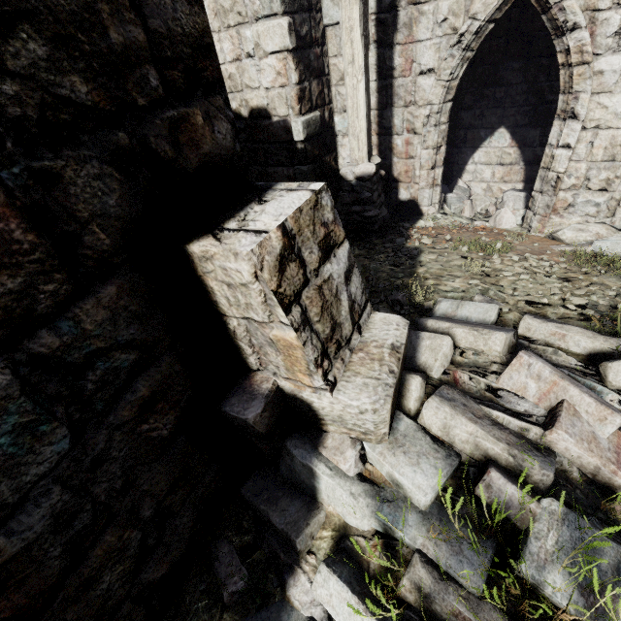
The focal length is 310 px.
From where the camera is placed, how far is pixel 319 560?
1.84 meters

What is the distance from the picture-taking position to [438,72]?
184 inches

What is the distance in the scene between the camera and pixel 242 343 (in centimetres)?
183

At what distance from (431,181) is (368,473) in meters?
5.43

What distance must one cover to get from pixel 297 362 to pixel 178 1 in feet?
5.71

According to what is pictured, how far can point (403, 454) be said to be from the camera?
74.6 inches

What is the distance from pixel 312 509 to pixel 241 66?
250 inches

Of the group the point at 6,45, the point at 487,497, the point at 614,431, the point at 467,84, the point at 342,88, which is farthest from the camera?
the point at 467,84

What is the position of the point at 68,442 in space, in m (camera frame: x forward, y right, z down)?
(1.23, -0.96, 0.52)

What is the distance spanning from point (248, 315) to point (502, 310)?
2.87 m

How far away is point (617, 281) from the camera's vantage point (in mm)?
3410

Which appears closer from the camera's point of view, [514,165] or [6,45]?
[6,45]

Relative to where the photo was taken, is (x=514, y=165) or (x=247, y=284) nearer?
(x=247, y=284)

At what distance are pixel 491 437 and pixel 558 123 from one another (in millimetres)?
4956

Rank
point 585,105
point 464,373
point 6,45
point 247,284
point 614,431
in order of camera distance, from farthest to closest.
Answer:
1. point 585,105
2. point 464,373
3. point 614,431
4. point 247,284
5. point 6,45

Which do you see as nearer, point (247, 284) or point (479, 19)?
point (247, 284)

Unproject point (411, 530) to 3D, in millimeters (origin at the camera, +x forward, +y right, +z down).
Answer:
(1664, 543, 1178)

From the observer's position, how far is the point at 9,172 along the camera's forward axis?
0.94 m

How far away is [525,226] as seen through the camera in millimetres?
5480

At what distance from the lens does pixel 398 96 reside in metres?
5.21

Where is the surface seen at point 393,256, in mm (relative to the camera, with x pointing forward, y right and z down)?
(4676, 1249, -811)

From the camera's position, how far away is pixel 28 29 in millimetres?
923

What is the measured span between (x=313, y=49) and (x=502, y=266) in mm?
4542
